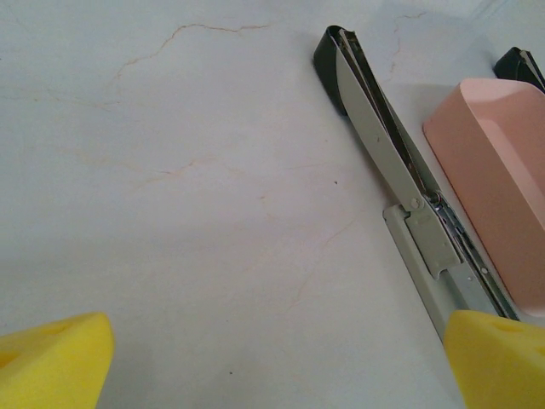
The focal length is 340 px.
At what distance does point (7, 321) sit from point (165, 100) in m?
0.126

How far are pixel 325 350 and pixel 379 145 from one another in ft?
0.420

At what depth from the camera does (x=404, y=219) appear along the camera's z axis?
0.206 meters

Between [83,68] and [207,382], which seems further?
[83,68]

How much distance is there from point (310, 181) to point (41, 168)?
137 millimetres

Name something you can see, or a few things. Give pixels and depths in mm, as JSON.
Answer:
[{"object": "tray", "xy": [502, 170], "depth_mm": 218}, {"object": "stapler", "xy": [375, 137], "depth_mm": 217}]

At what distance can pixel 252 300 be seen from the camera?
6.20 inches

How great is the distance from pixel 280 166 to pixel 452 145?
0.464 ft

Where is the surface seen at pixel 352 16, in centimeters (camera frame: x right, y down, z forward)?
(7.4, -17.4, 30.9)

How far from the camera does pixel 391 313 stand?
18.5 cm

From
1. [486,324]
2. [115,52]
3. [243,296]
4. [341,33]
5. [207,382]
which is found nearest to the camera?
[486,324]

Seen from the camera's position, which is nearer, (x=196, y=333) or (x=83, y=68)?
(x=196, y=333)

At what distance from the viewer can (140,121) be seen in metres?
0.175

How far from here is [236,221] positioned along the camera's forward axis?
0.172m

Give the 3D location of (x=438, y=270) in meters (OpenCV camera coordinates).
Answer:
(0.095, 0.038, 0.190)

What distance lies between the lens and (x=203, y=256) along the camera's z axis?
15.7 cm

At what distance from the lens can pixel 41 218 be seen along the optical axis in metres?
0.137

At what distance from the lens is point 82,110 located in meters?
0.165
